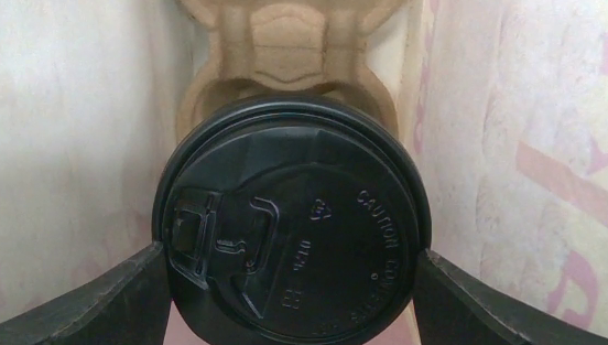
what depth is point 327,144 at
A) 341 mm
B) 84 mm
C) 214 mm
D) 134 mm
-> D)
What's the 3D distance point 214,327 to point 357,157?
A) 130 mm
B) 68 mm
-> B)
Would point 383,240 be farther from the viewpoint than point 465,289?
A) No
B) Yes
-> B)
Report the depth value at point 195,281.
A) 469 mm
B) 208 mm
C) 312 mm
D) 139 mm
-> D)
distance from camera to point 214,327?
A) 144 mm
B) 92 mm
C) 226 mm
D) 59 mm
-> A)
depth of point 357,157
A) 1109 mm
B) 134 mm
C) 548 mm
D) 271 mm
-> B)
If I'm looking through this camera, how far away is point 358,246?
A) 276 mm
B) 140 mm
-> B)
